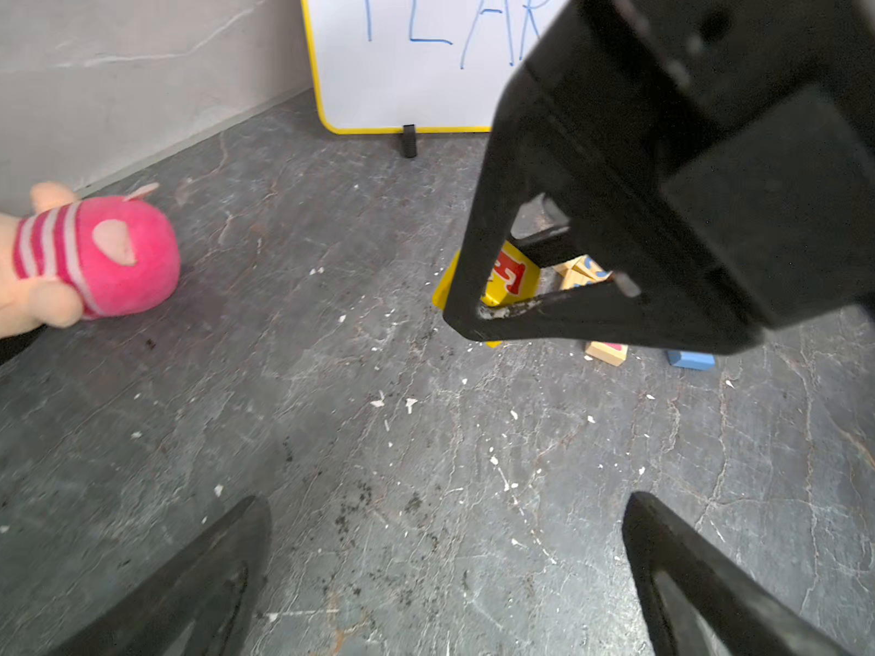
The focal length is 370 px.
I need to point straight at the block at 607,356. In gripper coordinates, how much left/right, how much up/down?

Right 13.5 centimetres and down 8.4 centimetres

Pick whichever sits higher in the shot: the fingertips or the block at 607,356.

The block at 607,356

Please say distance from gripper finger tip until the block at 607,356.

Approx. 25.6 centimetres

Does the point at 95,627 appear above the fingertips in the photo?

No

